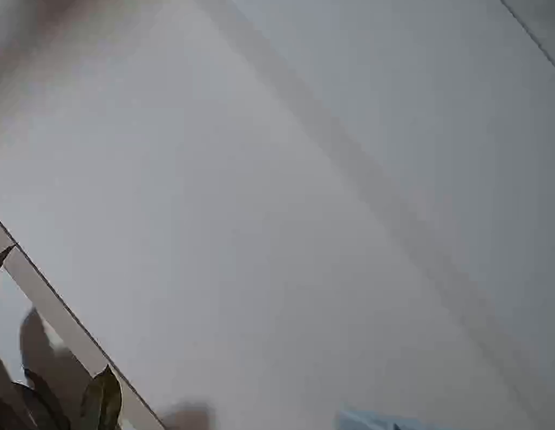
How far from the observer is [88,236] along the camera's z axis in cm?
133.0

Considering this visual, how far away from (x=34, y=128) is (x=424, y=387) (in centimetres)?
124.6

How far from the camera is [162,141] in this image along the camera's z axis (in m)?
1.367

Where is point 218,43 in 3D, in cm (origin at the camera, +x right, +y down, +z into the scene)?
(-14.6, -45.4, 139.8)

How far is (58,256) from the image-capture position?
131.7 centimetres

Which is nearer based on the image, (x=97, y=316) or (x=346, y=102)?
(x=346, y=102)

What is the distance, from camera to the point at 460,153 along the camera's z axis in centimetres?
125.6

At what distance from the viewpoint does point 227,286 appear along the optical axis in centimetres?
136.6

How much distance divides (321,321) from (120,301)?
0.531 m

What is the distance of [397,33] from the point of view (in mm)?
1256

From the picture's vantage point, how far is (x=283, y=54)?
4.014 feet

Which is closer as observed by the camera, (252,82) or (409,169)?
(409,169)

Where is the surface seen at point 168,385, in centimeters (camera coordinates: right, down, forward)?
(-27.6, 44.8, 133.3)

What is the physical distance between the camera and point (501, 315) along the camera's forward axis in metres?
1.251

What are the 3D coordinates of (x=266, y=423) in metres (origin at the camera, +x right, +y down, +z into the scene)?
(-0.014, 0.547, 1.358)

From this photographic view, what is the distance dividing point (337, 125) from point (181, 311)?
60.1 cm

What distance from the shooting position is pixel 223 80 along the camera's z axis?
4.573 ft

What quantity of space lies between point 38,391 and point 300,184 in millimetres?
822

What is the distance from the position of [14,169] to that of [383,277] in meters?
1.020

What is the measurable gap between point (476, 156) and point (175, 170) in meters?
0.716
